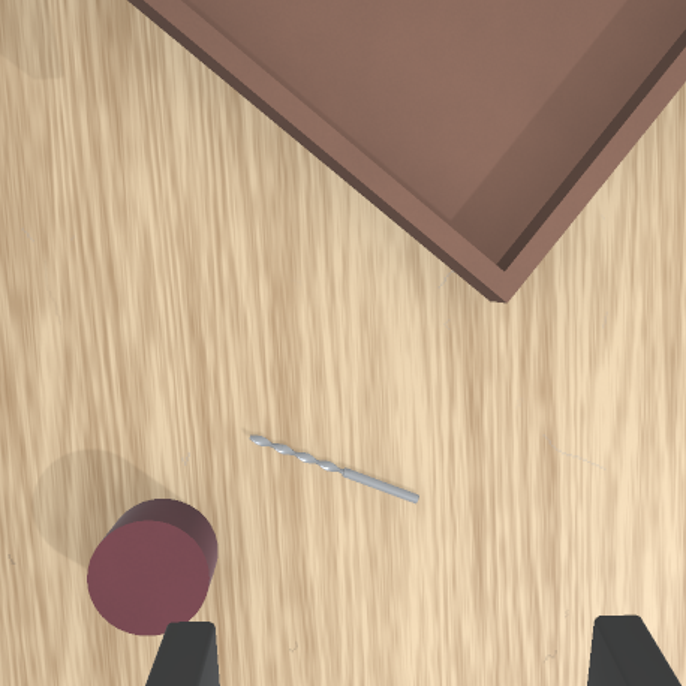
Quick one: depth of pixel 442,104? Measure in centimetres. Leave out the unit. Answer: 22.4
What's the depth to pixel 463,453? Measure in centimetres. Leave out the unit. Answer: 23.7
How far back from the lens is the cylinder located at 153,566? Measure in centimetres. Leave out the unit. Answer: 21.3
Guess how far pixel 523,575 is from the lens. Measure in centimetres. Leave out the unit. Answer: 24.1
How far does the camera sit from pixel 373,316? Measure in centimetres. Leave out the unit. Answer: 23.1
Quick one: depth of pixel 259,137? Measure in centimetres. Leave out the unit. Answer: 22.5
